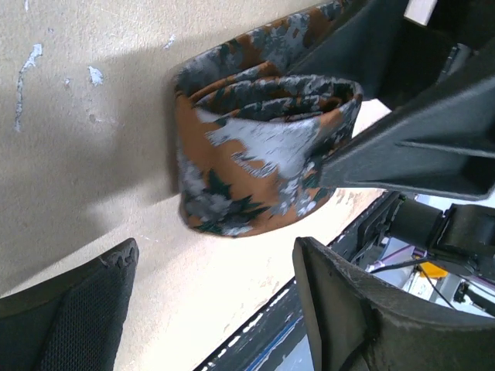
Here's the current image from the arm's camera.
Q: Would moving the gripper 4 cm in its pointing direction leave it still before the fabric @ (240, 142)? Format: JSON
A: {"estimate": false}
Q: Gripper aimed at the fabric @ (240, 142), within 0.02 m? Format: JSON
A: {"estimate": false}
